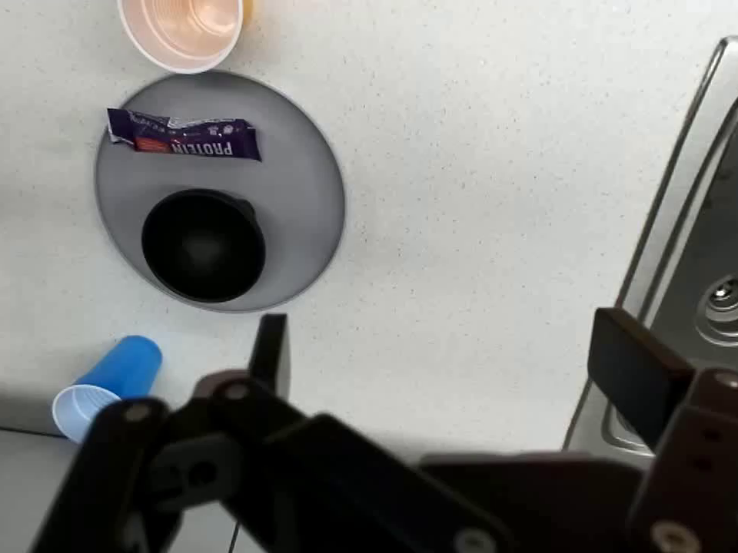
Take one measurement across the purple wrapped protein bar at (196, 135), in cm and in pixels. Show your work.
Real span ≈ 14.6 cm
Opposite edges: (107, 128), (256, 141)
Apparent span = sqrt((256 - 107)^2 + (141 - 128)^2) = 150 px
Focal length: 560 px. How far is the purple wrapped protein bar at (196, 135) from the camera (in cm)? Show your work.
Depth = focal length * real span / apparent span = 560 * 14.6 / 150 = 54.5 cm
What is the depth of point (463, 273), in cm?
61.4
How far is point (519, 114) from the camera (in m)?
0.534
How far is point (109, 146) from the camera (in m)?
0.574
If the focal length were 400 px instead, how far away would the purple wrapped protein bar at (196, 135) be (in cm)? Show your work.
Depth = focal length * real span / apparent span = 400 * 14.6 / 150 = 38.9 cm
